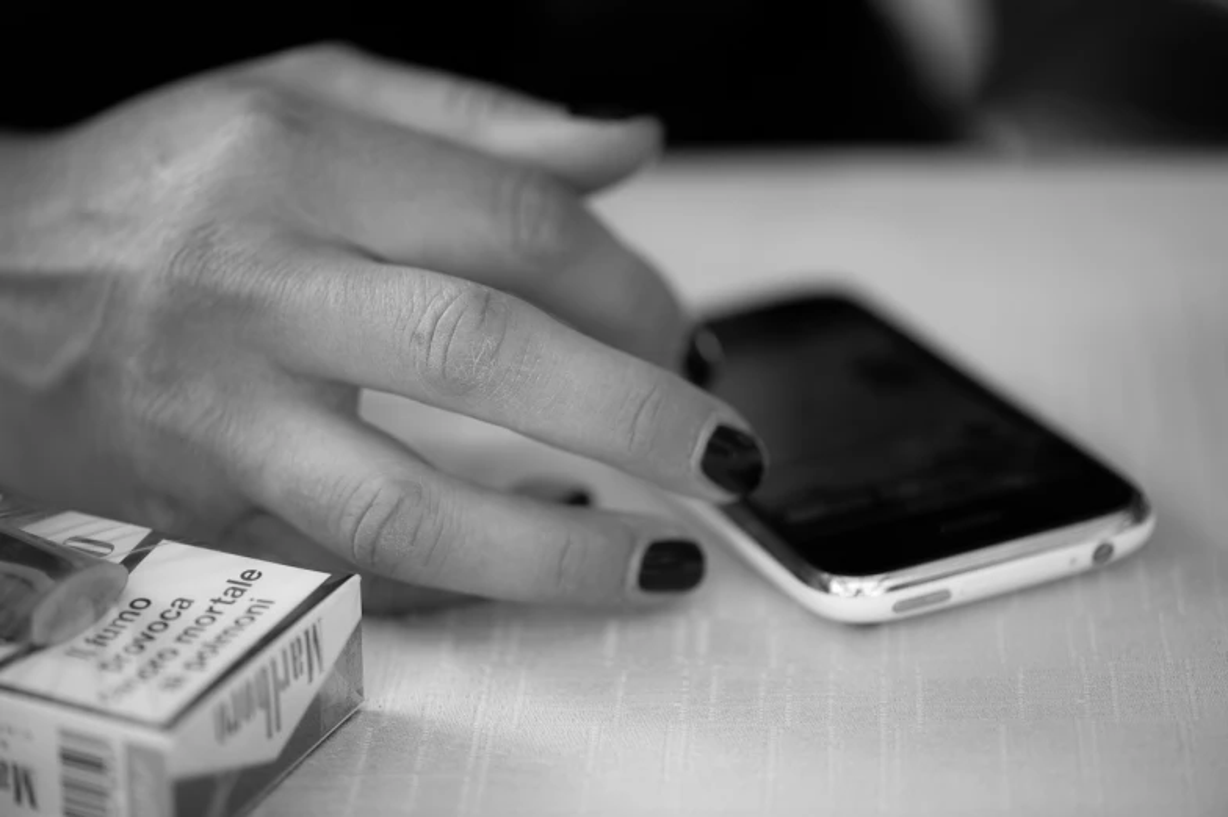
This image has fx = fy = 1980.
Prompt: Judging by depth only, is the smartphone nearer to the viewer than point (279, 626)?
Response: No.

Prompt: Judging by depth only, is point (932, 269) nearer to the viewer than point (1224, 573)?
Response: No.

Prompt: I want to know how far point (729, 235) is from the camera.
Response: About 45.4 cm.

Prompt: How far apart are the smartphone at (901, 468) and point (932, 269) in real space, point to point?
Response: About 10.2 cm.

